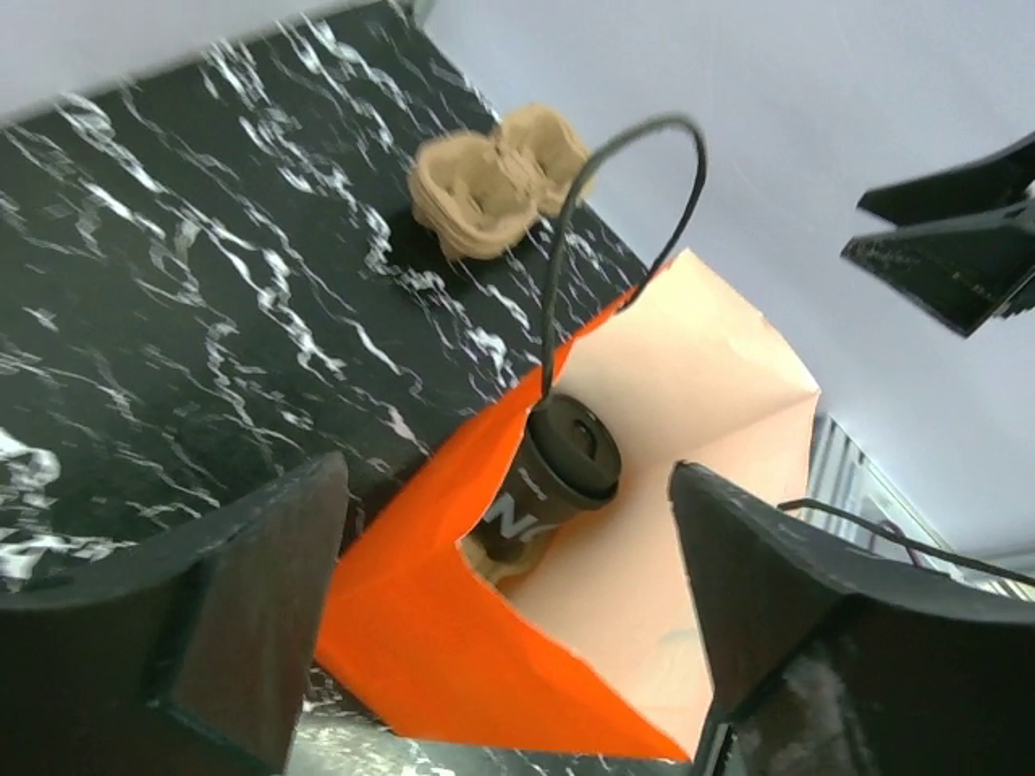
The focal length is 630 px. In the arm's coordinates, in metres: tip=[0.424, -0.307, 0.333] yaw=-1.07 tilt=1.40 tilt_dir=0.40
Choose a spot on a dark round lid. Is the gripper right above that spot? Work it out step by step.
Dark round lid: at (576, 445)
Going straight down, the gripper lands at: (253, 636)
Offset right in the picture ≈ 0.150 m
Offset up in the picture ≈ 0.114 m
Picture right, in the arm's axes = (cos(yaw), sin(yaw)) = (cos(-1.07), sin(-1.07)) = (0.480, -0.877)
Picture up, in the arm's axes = (-sin(yaw), cos(yaw)) = (0.877, 0.480)
Move = offset right · picture right + offset up · picture up = 0.150 · (0.480, -0.877) + 0.114 · (0.877, 0.480) = (0.172, -0.077) m
New position = tip + move = (0.424, -0.307) + (0.172, -0.077) = (0.596, -0.384) m
Length of the move = √(0.172² + (-0.077)²) = 0.188 m
Lined up (within 0.02 m)? 0.188 ≥ 0.02, so no
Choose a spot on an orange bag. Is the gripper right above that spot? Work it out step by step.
Orange bag: at (579, 662)
Going straight down, the gripper lands at: (253, 636)
Offset right in the picture ≈ 0.061 m
Offset up in the picture ≈ -0.032 m
Picture right, in the arm's axes = (cos(yaw), sin(yaw)) = (cos(-1.07), sin(-1.07)) = (0.480, -0.877)
Picture up, in the arm's axes = (-sin(yaw), cos(yaw)) = (0.877, 0.480)
Move = offset right · picture right + offset up · picture up = 0.061 · (0.480, -0.877) + (-0.032) · (0.877, 0.480) = (0.001, -0.069) m
New position = tip + move = (0.424, -0.307) + (0.001, -0.069) = (0.425, -0.376) m
Length of the move = √(0.001² + (-0.069)²) = 0.069 m
Lined up (within 0.02 m)? 0.069 ≥ 0.02, so no
